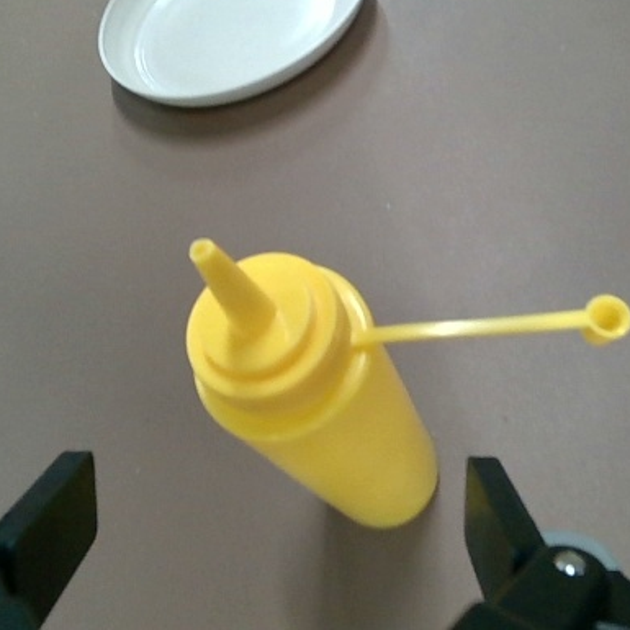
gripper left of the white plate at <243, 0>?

No.

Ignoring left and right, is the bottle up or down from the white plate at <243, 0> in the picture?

down

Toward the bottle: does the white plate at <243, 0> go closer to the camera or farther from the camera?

closer

